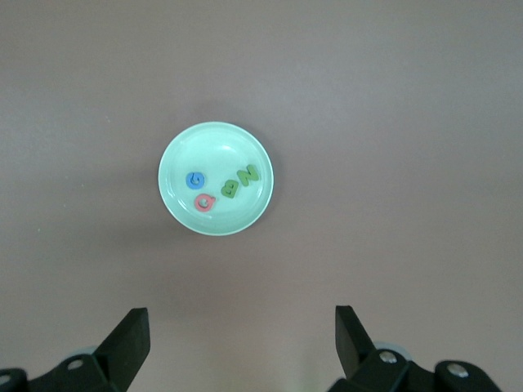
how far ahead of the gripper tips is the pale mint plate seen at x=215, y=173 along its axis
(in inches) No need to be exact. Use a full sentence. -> The gripper's remaining advance to be level with the pale mint plate seen at x=215, y=173 is 16 in.
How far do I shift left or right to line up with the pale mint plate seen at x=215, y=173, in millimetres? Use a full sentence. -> Lining my fingers up with the pale mint plate seen at x=215, y=173 takes a sideways move of 71 mm to the left.
